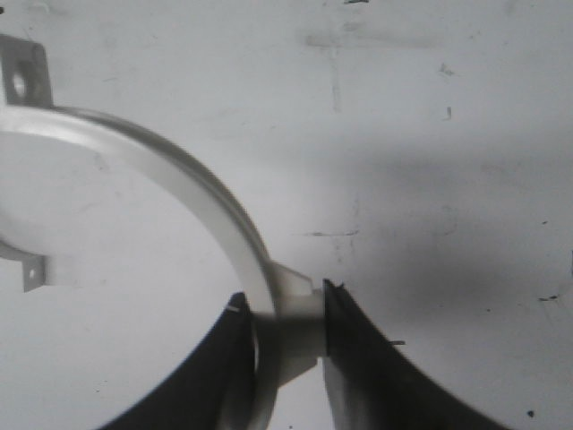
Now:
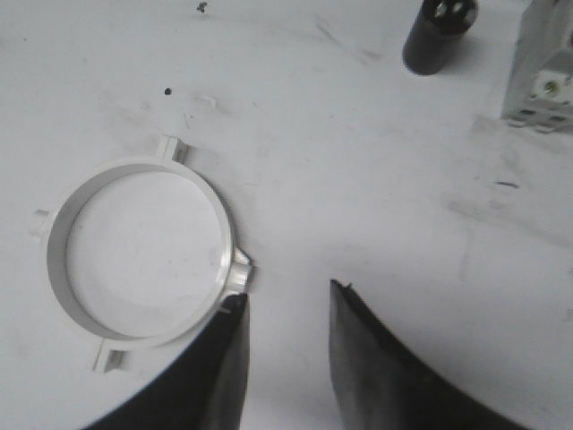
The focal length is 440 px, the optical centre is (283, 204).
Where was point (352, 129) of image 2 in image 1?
out of view
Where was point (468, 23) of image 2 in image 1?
out of view
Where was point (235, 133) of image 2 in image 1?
[78, 31]
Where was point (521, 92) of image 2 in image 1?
out of view
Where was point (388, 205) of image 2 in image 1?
[247, 60]
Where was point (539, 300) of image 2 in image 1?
[411, 109]
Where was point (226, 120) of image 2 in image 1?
[64, 21]
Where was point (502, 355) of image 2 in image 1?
[387, 171]
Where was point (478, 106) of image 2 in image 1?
out of view
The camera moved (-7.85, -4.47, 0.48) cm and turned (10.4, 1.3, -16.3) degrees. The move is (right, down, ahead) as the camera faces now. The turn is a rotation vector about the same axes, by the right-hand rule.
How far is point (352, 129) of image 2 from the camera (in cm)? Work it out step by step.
Same point in image 1: out of view, so can't triangulate
Depth ≈ 29.8 cm
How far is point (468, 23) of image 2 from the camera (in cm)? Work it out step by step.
Same point in image 1: out of view, so can't triangulate
Depth ≈ 24.6 cm
